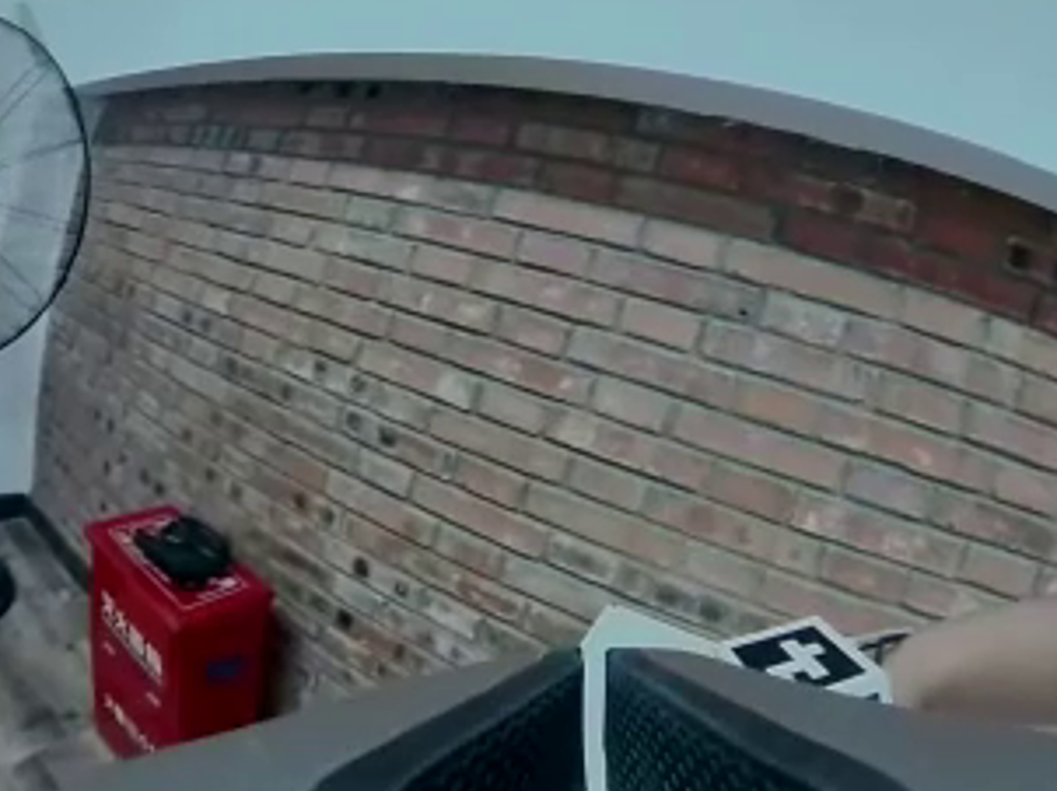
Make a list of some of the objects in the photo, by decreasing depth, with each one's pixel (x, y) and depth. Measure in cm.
black object: [187, 551]; 76.3 cm
red box: [173, 663]; 65.7 cm

